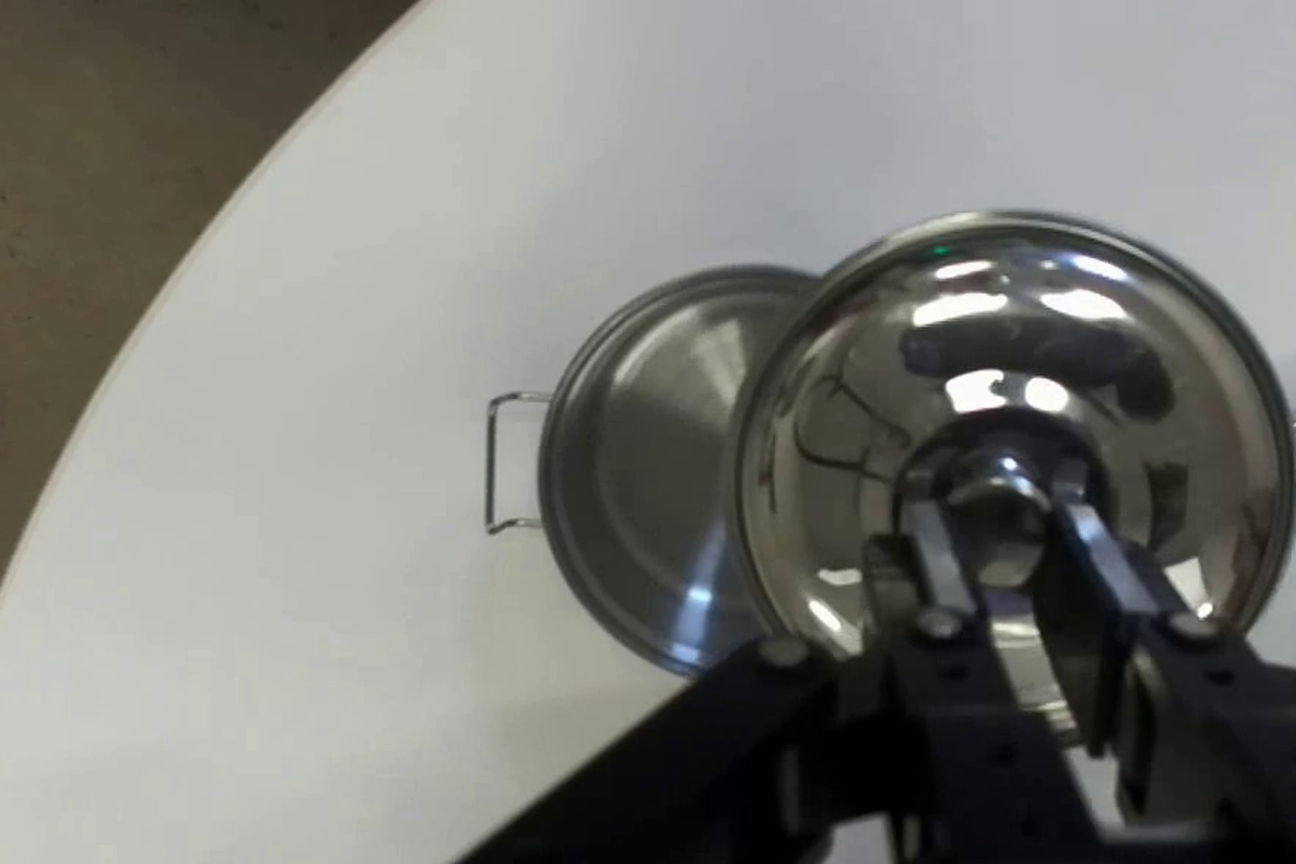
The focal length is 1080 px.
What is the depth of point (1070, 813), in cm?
9.1
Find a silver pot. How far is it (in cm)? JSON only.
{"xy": [645, 471], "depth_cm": 25.7}
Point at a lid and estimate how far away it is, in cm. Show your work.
Pixel: (1006, 405)
Opposite edges: (734, 443), (1286, 410)
Size in the image = sqrt((1286 - 734)^2 + (443 - 410)^2) = 553 px
Real size ≈ 9.3 cm
Distance from the camera = focal length * real size / size in the image = 1080 * 9.3 / 553 = 18.2 cm
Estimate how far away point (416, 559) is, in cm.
29.5
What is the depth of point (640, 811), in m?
0.096
